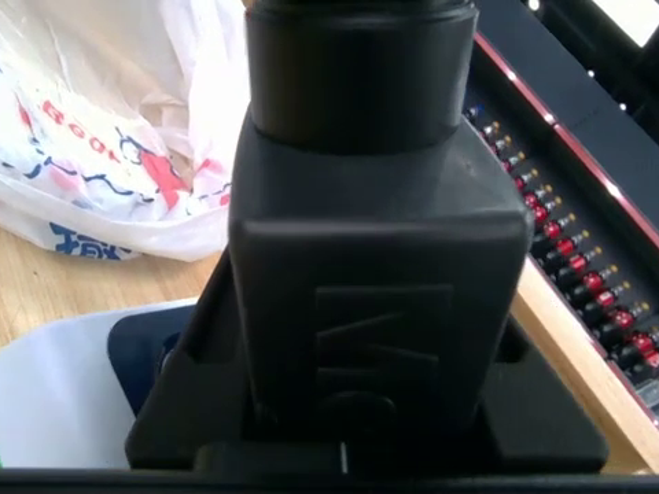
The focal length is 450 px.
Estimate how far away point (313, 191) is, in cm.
5.7
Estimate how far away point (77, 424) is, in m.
0.094
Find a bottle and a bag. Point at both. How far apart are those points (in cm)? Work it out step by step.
Bottle: at (591, 286), depth ≈ 187.9 cm
Bag: at (56, 107), depth ≈ 26.7 cm
Difference in the image plane ≈ 137.7 cm
Depth difference = 187.9 - 26.7 = 161.2 cm
Distance = sqrt(difference in the image plane^2 + depth difference^2) = sqrt(137.7^2 + 161.2^2) = 212.0 cm
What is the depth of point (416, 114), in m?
0.060
